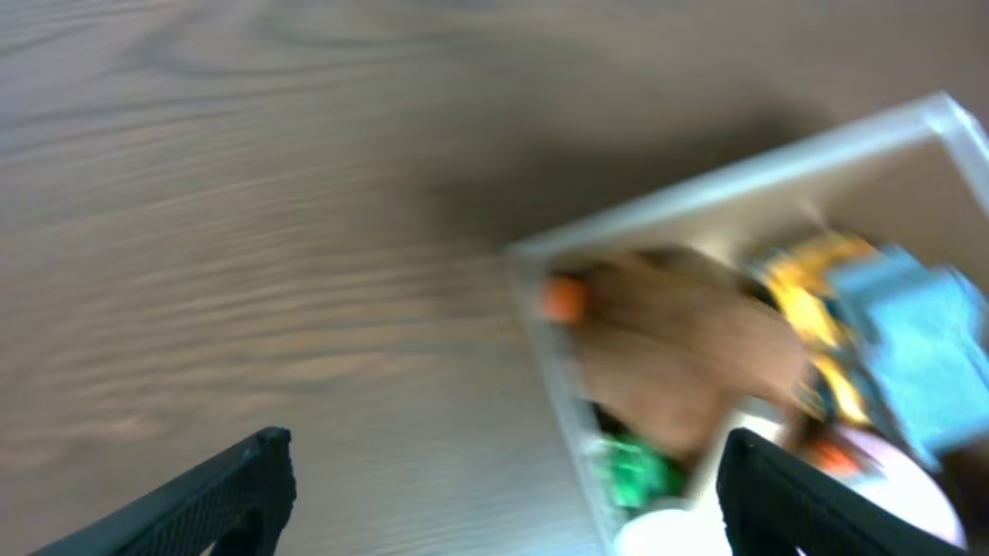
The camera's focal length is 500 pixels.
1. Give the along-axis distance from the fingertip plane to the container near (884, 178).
6 inches
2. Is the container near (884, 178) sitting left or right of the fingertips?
right
